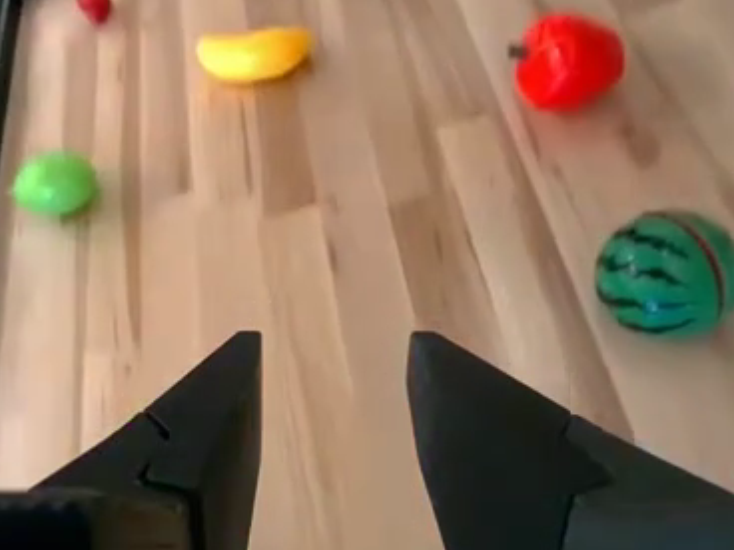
Find the depth of the yellow banana at (254, 56).
A. 0.486 meters
B. 0.304 meters
A

How much does the yellow banana at (254, 56) measure along its longest side?
A. 0.088 meters
B. 0.272 meters
C. 0.050 meters
D. 0.155 meters
A

Tell me if the yellow banana at (254, 56) would slide into a 0.06 meters opening without touching the sides.
A. Yes
B. No
A

Could you work out the distance between the green fruit at (671, 277) and the yellow banana at (254, 56)?
A. 0.614 meters
B. 0.323 meters
B

